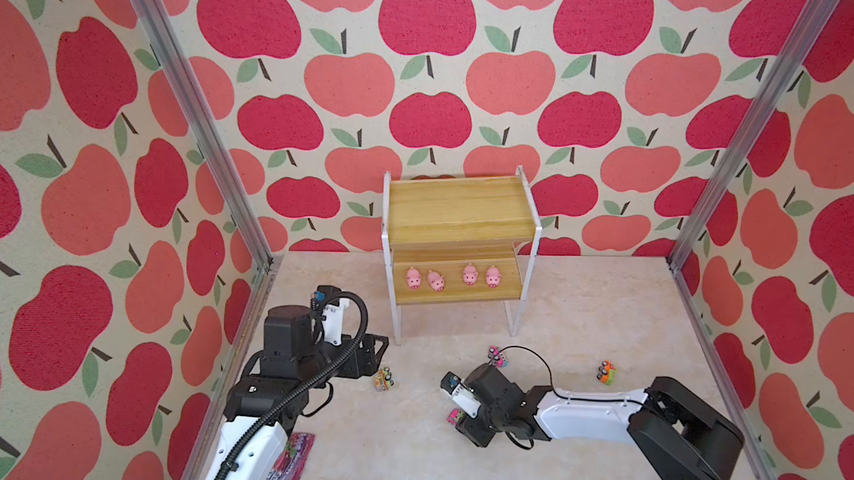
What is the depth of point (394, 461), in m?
0.881
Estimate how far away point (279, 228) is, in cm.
119.5
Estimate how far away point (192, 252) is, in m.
0.920
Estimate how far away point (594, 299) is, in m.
1.147
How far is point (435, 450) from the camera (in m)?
0.891
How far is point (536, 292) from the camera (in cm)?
115.4
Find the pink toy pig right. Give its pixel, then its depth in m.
(413, 278), 0.943 m
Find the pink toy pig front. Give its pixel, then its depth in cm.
(493, 275), 95.0 cm
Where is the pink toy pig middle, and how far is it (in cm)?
(436, 281), 93.6 cm
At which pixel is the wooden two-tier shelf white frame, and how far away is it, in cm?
(448, 240), 80.2 cm
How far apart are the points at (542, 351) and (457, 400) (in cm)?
30.0
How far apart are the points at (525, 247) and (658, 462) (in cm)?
84.2
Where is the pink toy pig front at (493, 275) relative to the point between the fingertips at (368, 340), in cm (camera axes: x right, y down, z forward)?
24.2, -12.6, 17.9
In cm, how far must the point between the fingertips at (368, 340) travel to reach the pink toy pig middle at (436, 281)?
23.2
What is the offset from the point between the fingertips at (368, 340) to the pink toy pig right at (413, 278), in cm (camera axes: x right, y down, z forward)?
6.8, -11.9, 17.2
